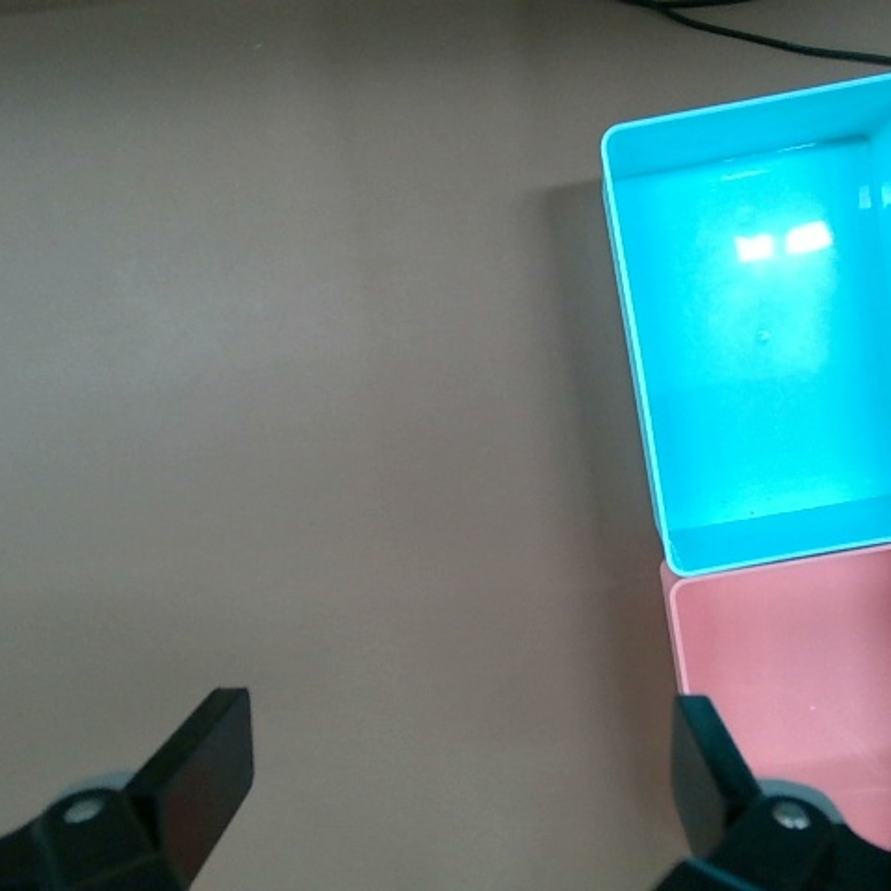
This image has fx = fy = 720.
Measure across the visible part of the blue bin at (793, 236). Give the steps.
True span ≈ 32.8 cm
Edge pixels: (771, 96), (843, 547)
Span in the image = √((843 − 771)² + (547 − 96)²) = 457 px
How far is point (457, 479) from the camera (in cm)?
61.6
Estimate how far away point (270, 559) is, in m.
0.63
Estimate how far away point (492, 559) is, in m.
0.62
